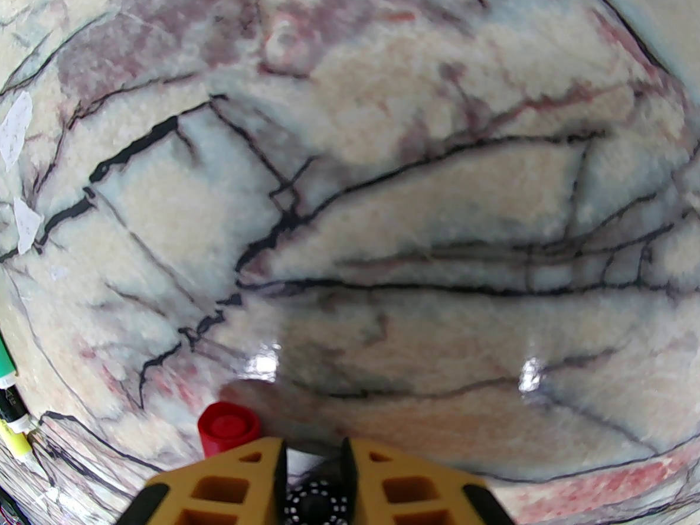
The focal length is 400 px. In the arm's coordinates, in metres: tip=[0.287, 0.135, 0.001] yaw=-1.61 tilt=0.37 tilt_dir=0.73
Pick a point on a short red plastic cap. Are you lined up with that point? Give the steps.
Short red plastic cap: pixel (229, 426)
Going straight down, the gripper lands at: (329, 419)
Offset right in the picture ≈ -0.024 m
Offset up in the picture ≈ -0.002 m
Picture right, in the arm's axes = (cos(yaw), sin(yaw)) = (cos(-1.61), sin(-1.61)) = (-0.039, -0.999)
Picture up, in the arm's axes = (-sin(yaw), cos(yaw)) = (0.999, -0.039)
Move = offset right · picture right + offset up · picture up = -0.024 · (-0.039, -0.999) + (-0.002) · (0.999, -0.039) = (-0.001, 0.024) m
Goal = tip + move = (0.287, 0.135) + (-0.001, 0.024) = (0.286, 0.159) m
Length of the move = √((-0.001)² + 0.024²) = 0.024 m
Lined up (within 0.02 m)? 0.024 ≥ 0.02, so no
